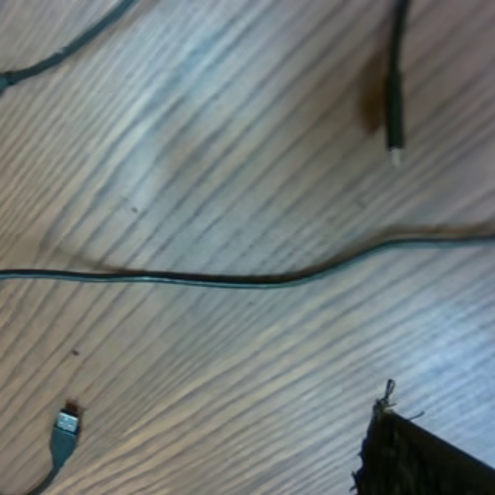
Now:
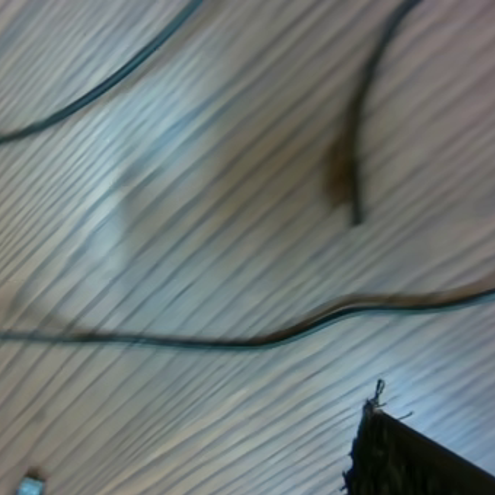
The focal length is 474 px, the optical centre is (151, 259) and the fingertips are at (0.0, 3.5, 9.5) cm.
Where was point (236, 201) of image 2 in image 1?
[266, 128]
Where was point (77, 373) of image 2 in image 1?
[109, 309]
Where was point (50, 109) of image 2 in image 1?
[69, 39]
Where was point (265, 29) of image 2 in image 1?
out of view
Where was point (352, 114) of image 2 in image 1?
[395, 22]
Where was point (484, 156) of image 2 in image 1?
out of view
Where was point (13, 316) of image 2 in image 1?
[45, 254]
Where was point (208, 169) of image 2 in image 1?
[236, 94]
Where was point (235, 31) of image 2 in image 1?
out of view
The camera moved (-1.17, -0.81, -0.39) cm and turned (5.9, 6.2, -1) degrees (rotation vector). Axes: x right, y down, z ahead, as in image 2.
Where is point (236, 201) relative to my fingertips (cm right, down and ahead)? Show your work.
Same point in image 1: (266, 128)
Lens distortion: small
Corrected for the turn = (266, 128) rotated by (-5.9, -6.2, 1) degrees = (213, 183)
Disparity in x = 213 - 236 = -23 px
Pixels from centre = 213 - 151 = 62 px
Depth = (focal length · move right - pixels from centre · move ahead) / disparity = (474 · (-1.17) - 62 · (-0.39)) / (-23) = (-554.58 - (-24.18)) / (-23) = -530.4 / (-23) = 23.1 cm
Right of the camera = (x - centre x) · depth / focal length = (236 - 151) · 23.1 / 474 = 4.1 cm
Down from the camera = (y - centre y) · depth / focal length = (201 - 259) · 23.1 / 474 = -2.8 cm
From the fingertips = (right, down, depth) - fingertips = (4.1, -2.8, 23.1) - (0.0, 3.5, 9.5) = (4.1, -6.3, 13.6) cm
Is that point where the fingertips would close? no
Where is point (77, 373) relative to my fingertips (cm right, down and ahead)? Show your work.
Same point in image 1: (109, 309)
Lens distortion: small
Corrected for the turn = (109, 309) rotated by (-5.9, -6.2, 1) degrees = (54, 359)
Disparity in x = 54 - 77 = -23 px
Pixels from centre = 54 - 151 = -97 px
Depth = (focal length · move right - pixels from centre · move ahead) / disparity = (474 · (-1.17) - (-97) · (-0.39)) / (-23) = (-554.58 - 37.83) / (-23) = -592.41 / (-23) = 25.8 cm
Right of the camera = (x - centre x) · depth / focal length = (77 - 151) · 25.8 / 474 = -4.0 cm
Down from the camera = (y - centre y) · depth / focal length = (373 - 259) · 25.8 / 474 = 6.2 cm
From the fingertips = (right, down, depth) - fingertips = (-4.0, 6.2, 25.8) - (0.0, 3.5, 9.5) = (-4.0, 2.7, 16.3) cm
Is that point where the fingertips would close? no
